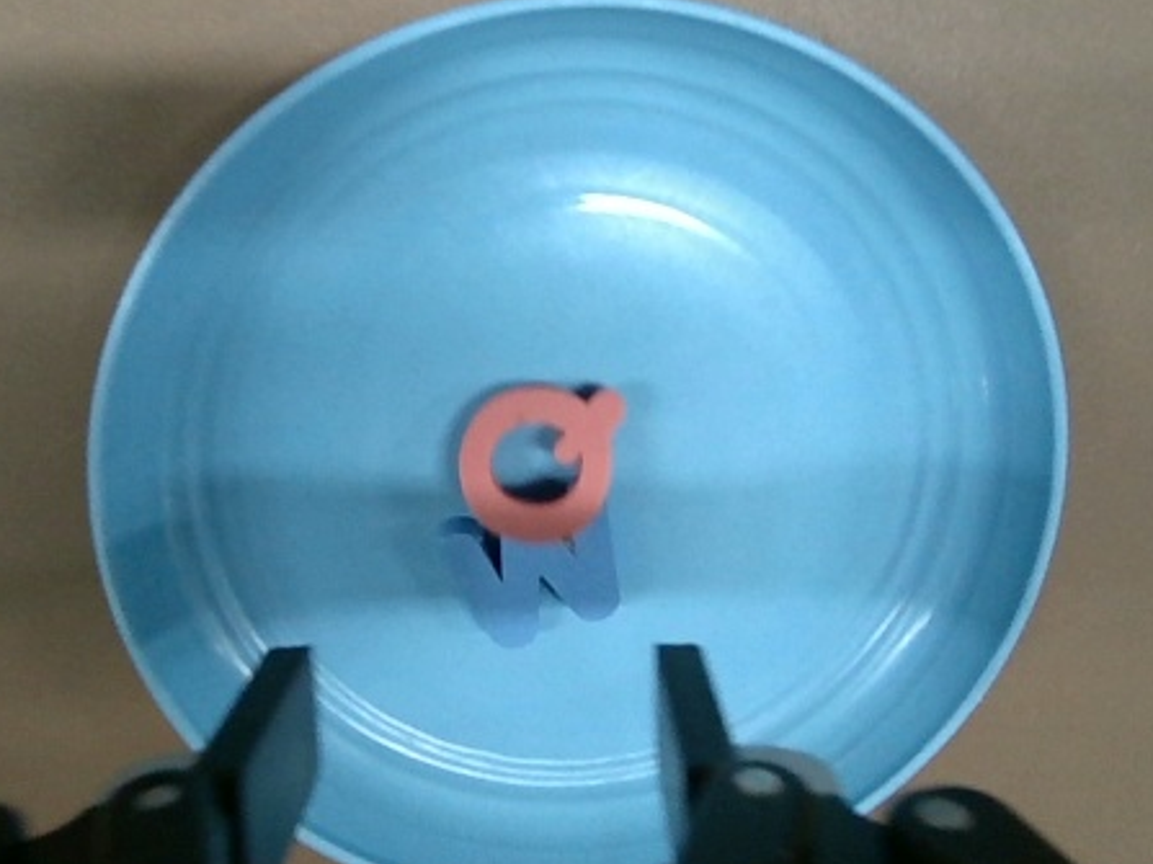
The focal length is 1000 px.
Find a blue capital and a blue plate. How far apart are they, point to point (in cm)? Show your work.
Blue capital: pixel (540, 586), depth ≈ 22.1 cm
Blue plate: pixel (236, 346), depth ≈ 20.2 cm
Offset in the image plane ≈ 8.2 cm
Depth offset = 22.1 - 20.2 = 1.9 cm
Distance = sqrt(offset in the image plane^2 + depth offset^2) = sqrt(8.2^2 + 1.9^2) = 8.4 cm
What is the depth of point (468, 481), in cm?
21.4
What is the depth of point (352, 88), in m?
0.183
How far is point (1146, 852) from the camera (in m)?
0.263
